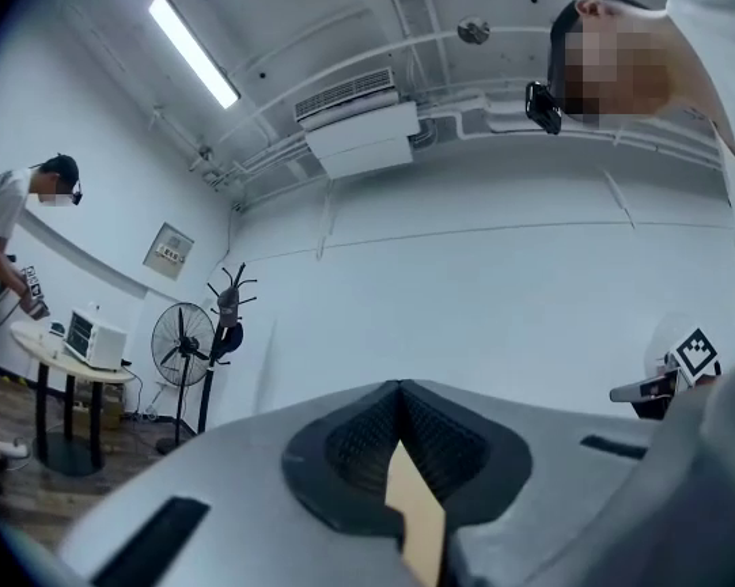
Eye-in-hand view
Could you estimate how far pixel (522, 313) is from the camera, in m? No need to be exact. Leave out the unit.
1.0
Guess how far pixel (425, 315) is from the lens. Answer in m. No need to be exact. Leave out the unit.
1.2
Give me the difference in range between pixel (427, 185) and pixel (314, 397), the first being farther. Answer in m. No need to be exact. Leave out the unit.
0.3
